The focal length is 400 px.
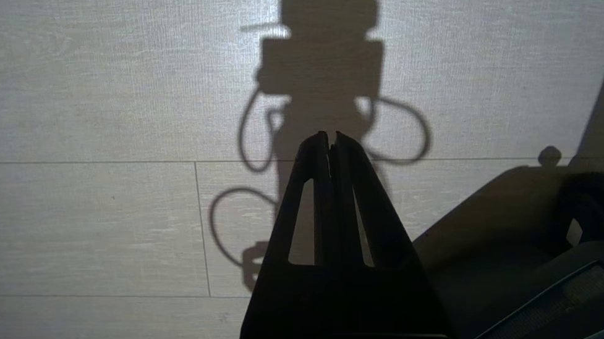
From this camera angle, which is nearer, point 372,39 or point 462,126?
point 372,39

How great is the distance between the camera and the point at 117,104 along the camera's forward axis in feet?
1.467

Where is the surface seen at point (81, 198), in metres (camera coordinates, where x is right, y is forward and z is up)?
(-0.273, 0.490, -0.036)

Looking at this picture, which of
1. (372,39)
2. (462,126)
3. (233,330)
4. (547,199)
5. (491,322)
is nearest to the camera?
(491,322)

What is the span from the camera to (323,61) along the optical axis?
0.430 m

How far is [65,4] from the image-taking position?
410mm

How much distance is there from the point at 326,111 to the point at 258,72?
87mm

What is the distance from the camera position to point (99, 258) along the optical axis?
0.522 m

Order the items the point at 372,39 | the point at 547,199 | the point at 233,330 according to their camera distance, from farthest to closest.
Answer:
the point at 233,330, the point at 547,199, the point at 372,39

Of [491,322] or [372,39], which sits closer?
[491,322]

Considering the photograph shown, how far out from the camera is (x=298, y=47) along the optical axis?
16.73 inches

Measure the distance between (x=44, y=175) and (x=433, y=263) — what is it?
495 millimetres

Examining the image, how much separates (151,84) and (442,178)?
1.148 ft

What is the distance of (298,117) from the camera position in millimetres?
452

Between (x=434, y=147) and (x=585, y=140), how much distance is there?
172mm

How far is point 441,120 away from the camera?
454 mm

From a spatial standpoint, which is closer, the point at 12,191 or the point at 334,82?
the point at 334,82

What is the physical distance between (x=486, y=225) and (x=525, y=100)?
157 mm

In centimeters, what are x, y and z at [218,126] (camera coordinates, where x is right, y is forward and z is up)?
(-9.5, 45.6, 4.9)

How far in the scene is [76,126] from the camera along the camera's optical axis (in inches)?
17.98

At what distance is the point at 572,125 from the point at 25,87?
617mm

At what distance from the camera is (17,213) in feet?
1.642

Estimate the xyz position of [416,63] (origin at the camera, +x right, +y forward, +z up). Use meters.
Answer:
(0.122, 0.431, 0.114)
